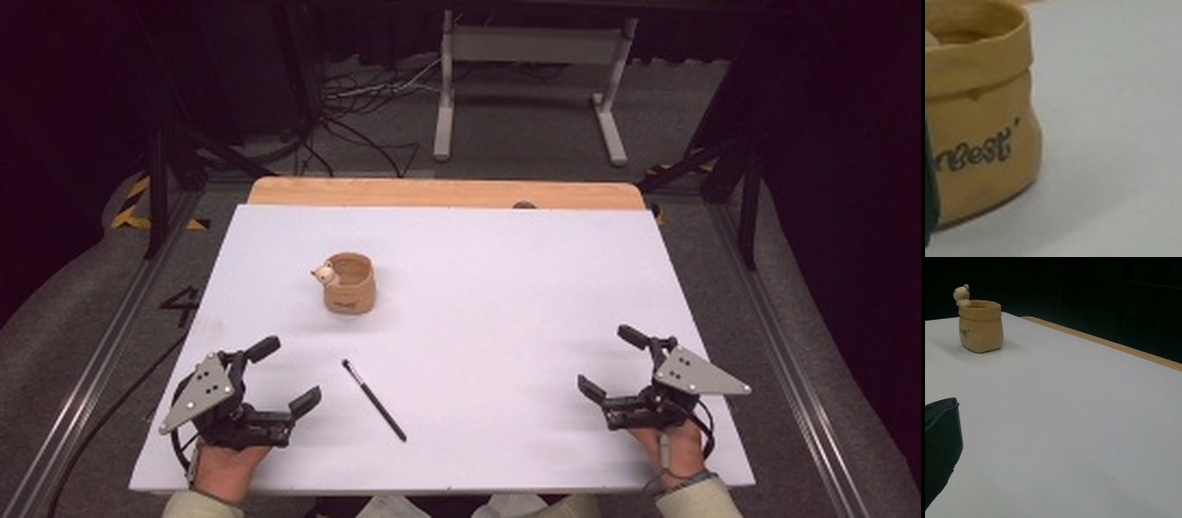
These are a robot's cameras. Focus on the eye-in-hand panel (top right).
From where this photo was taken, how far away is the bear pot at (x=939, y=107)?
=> Depth: 221 millimeters.
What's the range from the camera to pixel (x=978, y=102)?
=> Depth: 228 millimeters.
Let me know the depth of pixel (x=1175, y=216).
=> Its depth is about 244 millimeters.
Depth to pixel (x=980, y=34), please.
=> Around 275 millimeters.
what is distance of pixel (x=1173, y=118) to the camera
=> The depth is 326 millimeters.
